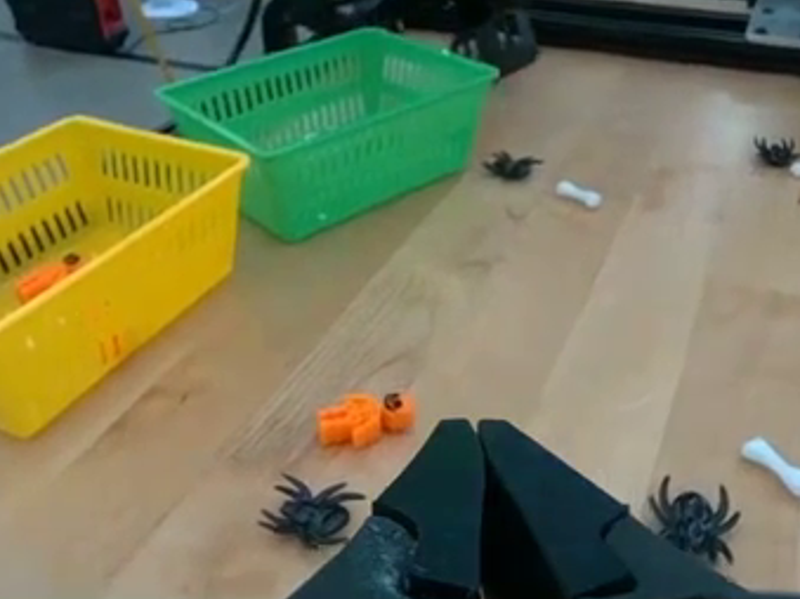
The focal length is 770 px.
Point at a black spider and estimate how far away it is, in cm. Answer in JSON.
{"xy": [694, 524], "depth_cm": 23.8}
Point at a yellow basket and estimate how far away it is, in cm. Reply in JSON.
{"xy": [112, 194], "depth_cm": 37.8}
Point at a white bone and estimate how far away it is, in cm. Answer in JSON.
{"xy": [761, 456], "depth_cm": 25.8}
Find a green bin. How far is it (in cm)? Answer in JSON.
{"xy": [364, 154], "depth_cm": 37.2}
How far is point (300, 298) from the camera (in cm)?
34.5
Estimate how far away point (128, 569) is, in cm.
23.5
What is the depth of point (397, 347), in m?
0.32
